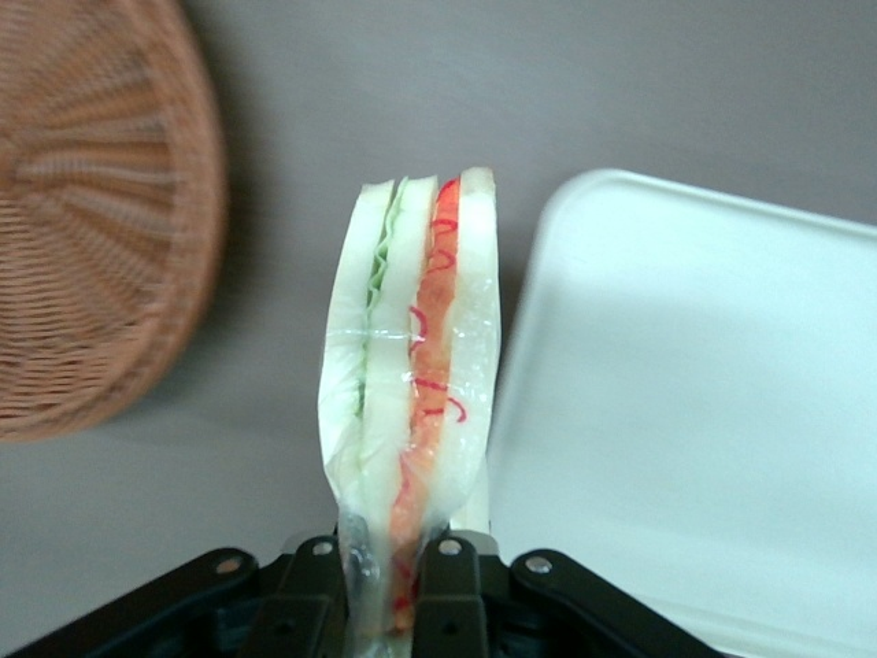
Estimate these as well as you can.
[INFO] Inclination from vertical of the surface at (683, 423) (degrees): 89
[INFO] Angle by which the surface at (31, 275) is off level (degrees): 1
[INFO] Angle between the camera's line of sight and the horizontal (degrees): 74
